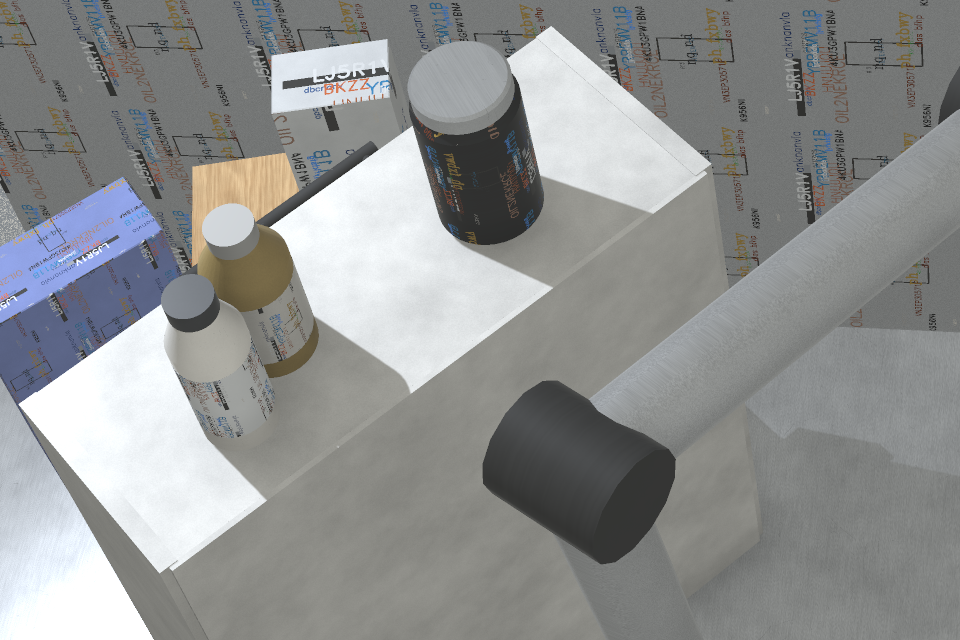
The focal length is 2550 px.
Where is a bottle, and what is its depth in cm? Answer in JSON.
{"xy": [259, 286], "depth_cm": 143.9}
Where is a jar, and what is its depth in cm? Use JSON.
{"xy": [475, 142], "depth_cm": 145.0}
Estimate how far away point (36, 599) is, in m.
1.982
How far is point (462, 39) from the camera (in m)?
2.254
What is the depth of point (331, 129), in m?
2.006
